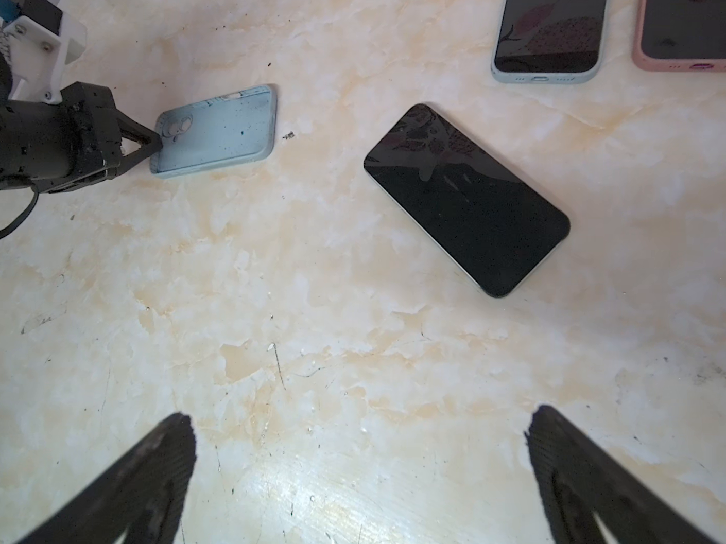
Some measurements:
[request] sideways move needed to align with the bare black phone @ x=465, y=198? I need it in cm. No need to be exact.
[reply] Just about 8 cm right.
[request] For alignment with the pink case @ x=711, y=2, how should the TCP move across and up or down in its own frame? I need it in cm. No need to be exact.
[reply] Go 24 cm right and 11 cm up.
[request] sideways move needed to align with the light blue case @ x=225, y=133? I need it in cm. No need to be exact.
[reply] Just about 13 cm left.
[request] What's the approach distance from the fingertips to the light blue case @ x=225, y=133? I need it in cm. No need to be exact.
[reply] 30 cm from the fingertips.
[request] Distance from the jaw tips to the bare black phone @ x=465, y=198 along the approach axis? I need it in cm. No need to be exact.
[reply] About 17 cm.
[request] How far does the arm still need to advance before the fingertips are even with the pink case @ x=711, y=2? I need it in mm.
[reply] Roughly 204 mm.
